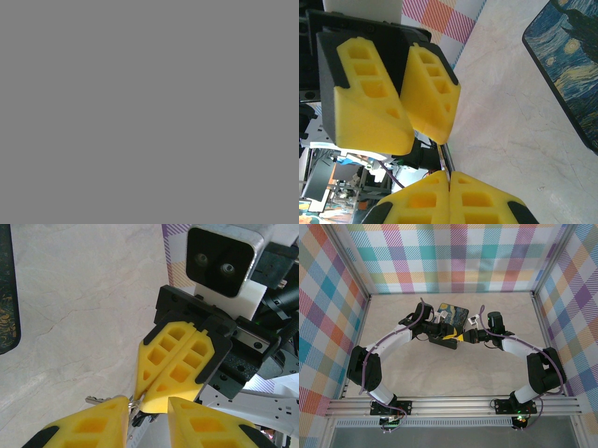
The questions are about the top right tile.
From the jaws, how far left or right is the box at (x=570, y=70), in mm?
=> right: 106 mm
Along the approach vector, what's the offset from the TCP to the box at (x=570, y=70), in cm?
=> approximately 9.2 cm
